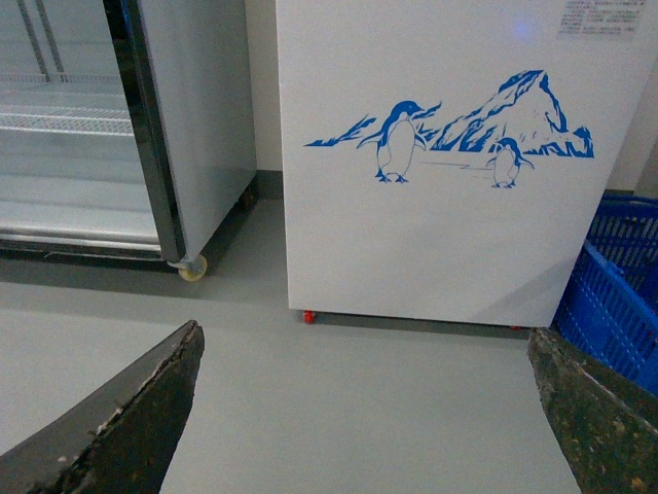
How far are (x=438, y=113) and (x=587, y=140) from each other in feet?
0.703

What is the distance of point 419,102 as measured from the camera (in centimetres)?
58.4

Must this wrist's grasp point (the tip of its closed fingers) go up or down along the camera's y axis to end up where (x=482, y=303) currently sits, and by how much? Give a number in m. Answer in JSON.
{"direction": "down", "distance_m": 0.067}

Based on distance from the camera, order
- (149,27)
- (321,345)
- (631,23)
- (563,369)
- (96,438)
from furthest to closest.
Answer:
(321,345)
(149,27)
(631,23)
(563,369)
(96,438)

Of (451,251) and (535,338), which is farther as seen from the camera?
(451,251)

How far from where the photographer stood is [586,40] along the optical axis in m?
0.525

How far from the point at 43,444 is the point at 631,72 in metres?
0.692

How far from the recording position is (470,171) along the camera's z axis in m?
0.624

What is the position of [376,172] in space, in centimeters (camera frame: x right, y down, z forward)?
(7.5, -12.5, 64.0)

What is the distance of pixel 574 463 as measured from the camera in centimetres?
8.3

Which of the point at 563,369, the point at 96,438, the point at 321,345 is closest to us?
the point at 96,438

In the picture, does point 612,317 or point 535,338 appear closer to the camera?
point 535,338

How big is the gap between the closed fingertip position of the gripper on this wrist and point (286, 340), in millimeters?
736

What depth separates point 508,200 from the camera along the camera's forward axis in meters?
0.641

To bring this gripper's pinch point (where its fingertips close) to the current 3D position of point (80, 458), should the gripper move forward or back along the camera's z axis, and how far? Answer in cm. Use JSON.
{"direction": "back", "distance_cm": 4.2}

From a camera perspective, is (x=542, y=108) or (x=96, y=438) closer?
(x=96, y=438)

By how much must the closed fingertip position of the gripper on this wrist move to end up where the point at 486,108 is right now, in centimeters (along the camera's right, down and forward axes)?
(21.5, -22.5, 47.5)

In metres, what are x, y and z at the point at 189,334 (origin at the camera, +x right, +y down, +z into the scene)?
(-0.031, 0.018, 0.092)

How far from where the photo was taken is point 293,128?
62.4 cm

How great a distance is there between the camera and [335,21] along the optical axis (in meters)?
0.552

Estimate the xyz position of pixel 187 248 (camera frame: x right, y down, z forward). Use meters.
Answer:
(-0.297, -0.009, 0.865)

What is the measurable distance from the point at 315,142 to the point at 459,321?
408 millimetres

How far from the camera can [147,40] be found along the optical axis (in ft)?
2.095

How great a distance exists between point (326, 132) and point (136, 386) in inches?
22.92

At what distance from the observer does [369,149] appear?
626mm

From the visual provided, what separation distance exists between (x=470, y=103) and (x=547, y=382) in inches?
22.10

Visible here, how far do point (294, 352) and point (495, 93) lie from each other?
55.7 centimetres
